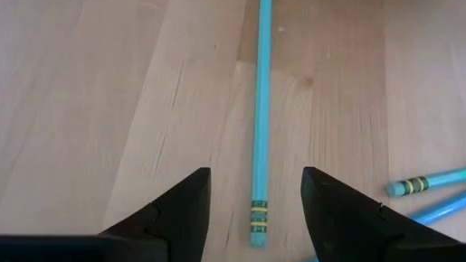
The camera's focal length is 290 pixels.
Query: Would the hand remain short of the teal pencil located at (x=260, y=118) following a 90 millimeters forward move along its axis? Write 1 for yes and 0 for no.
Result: 0
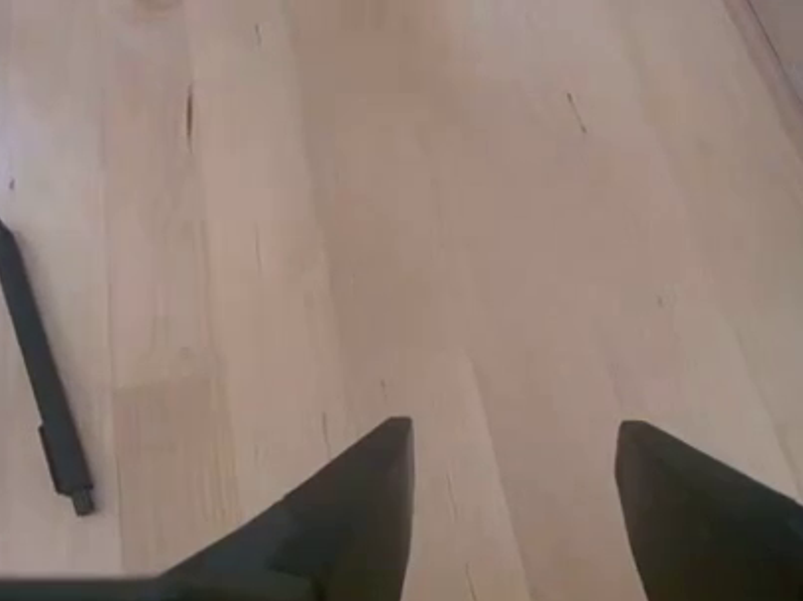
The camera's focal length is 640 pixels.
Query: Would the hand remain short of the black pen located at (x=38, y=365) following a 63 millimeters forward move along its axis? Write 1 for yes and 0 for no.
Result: 1
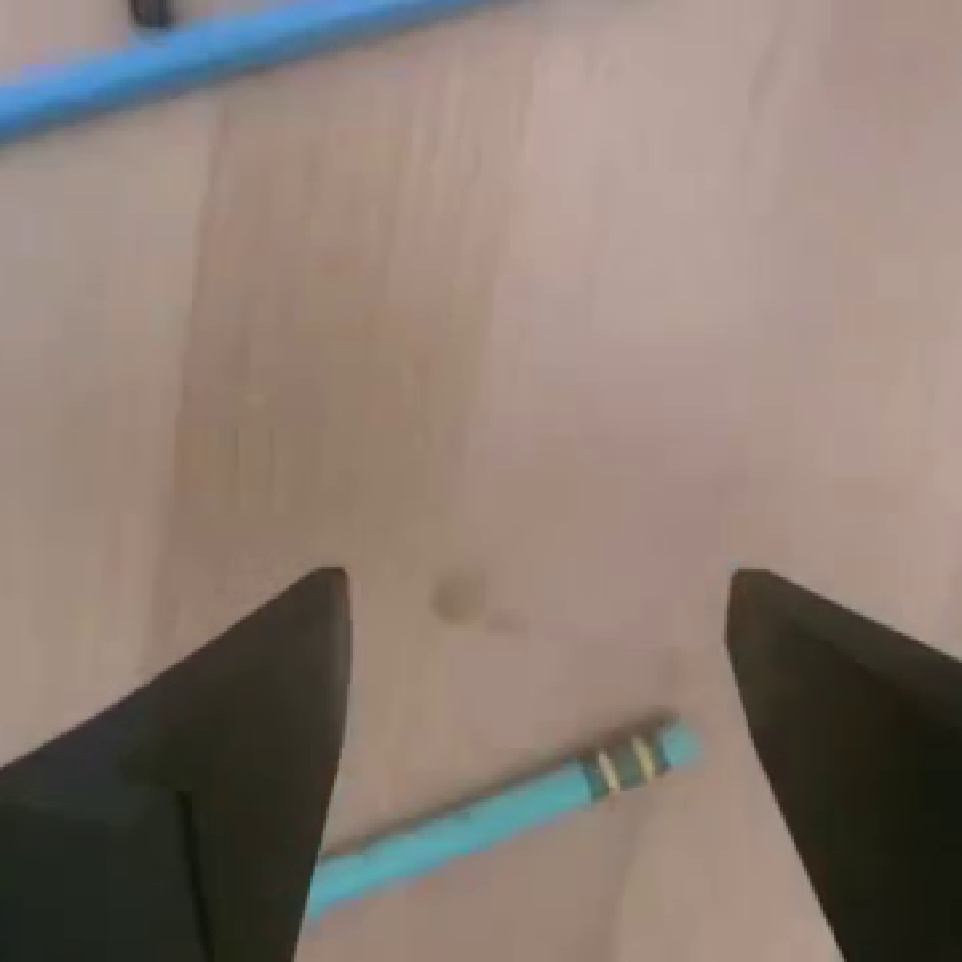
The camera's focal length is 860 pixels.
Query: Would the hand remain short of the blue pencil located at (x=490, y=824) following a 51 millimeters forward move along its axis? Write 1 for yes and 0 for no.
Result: 0
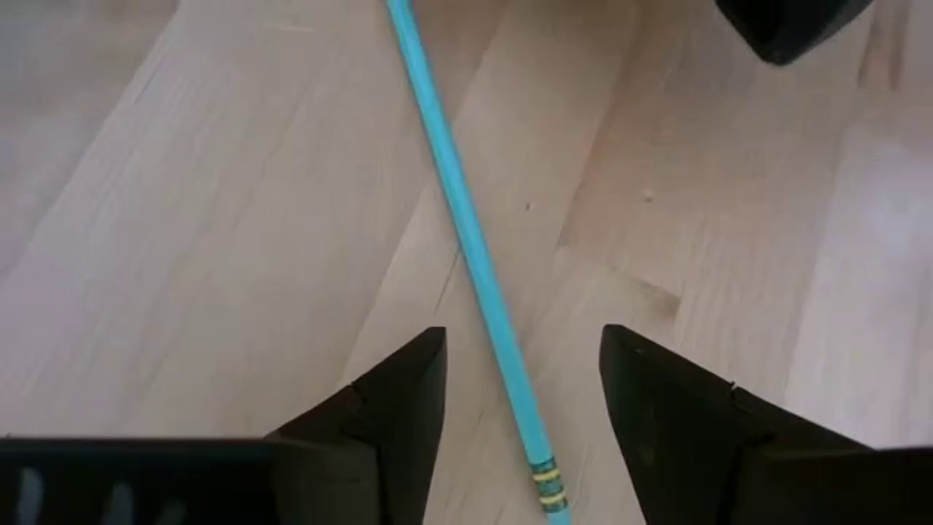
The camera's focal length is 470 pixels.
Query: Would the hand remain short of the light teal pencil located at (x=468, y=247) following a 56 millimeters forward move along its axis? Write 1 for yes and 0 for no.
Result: 0
